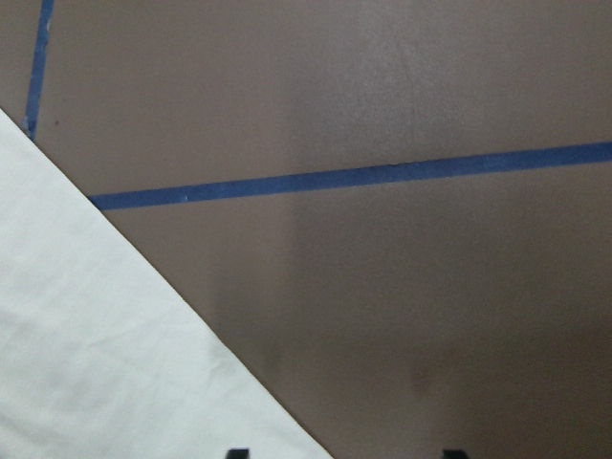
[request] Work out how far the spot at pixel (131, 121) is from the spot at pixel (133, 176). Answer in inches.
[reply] 1.4 in
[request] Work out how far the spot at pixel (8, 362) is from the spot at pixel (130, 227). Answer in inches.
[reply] 4.1 in
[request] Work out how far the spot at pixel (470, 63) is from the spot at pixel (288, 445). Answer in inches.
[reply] 8.5 in
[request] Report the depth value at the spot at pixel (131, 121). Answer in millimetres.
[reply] 272 mm
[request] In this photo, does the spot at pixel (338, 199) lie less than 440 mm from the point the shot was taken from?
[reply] yes
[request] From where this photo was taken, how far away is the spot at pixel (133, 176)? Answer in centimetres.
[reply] 26.3 cm
